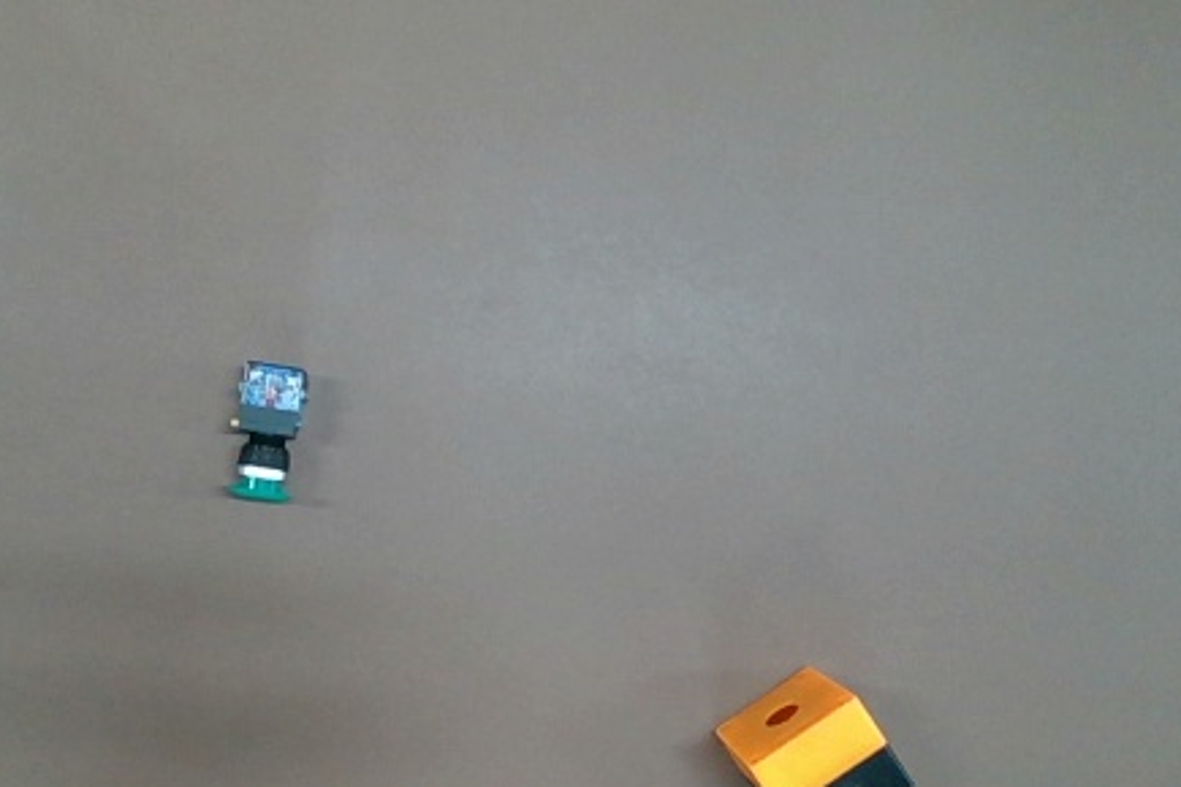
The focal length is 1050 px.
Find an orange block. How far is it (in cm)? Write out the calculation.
Pixel: (810, 731)
Edge pixels: (743, 775), (859, 698)
Apparent size = sqrt((859 - 743)^2 + (775 - 698)^2) = 139 px
Physical size ≈ 7.6 cm
Depth = focal length * physical size / apparent size = 1050 * 7.6 / 139 = 57.4 cm
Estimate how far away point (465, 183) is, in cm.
61.7
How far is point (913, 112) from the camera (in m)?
0.62
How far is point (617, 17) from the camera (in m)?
0.61
